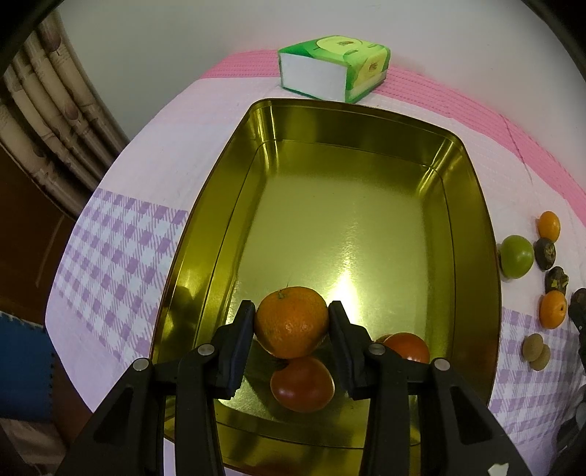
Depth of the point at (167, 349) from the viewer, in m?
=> About 0.10 meters from the camera.
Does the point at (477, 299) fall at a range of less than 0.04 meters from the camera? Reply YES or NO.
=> NO
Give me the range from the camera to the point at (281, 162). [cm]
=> Close to 18 centimeters.
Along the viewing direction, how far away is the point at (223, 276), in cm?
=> 15 centimeters from the camera.
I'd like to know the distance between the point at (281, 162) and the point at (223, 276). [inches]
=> I get 4 inches.
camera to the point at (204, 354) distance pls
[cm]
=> Approximately 7 centimeters.
